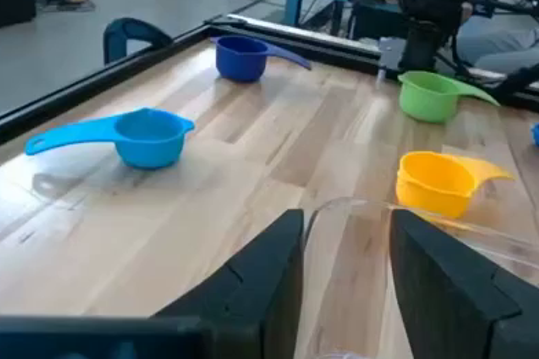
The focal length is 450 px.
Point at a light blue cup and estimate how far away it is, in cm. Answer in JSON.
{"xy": [146, 131], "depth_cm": 42.7}
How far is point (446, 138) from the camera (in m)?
0.572
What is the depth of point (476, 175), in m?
0.415
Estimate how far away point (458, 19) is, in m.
0.680
